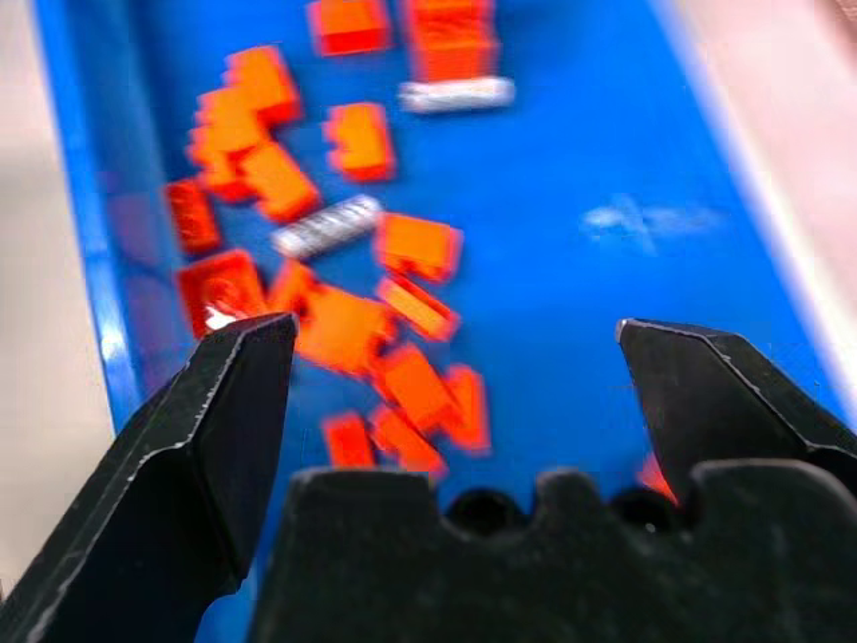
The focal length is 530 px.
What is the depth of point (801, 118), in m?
0.26
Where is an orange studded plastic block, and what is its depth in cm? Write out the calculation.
Position in the image: (364, 157)
Edge pixels: (354, 103), (365, 181)
Span in the image = sqrt((365 - 354)^2 + (181 - 103)^2) = 79 px
Real span: about 3.5 cm
Depth = focal length * real span / span in the image = 530 * 3.5 / 79 = 23.5 cm
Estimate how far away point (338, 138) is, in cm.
22.5
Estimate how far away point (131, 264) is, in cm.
17.7
